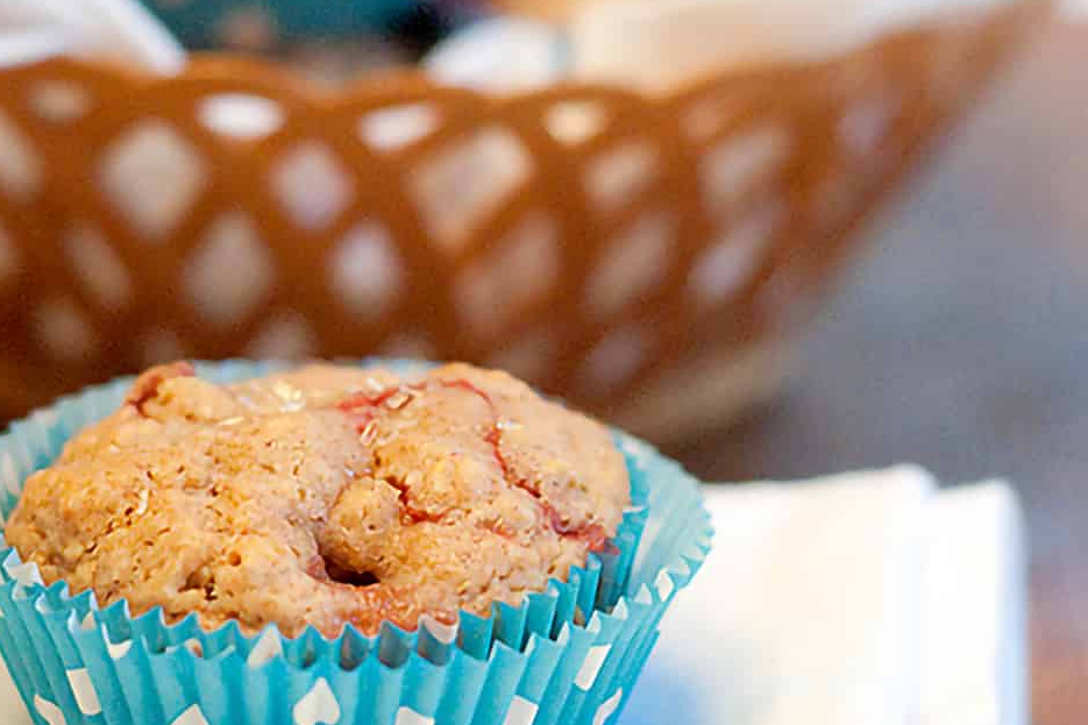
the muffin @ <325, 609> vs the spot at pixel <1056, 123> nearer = muffin @ <325, 609>
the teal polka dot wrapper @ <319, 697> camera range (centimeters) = 25.7
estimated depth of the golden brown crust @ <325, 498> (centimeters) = 27.2
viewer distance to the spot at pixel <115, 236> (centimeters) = 35.4
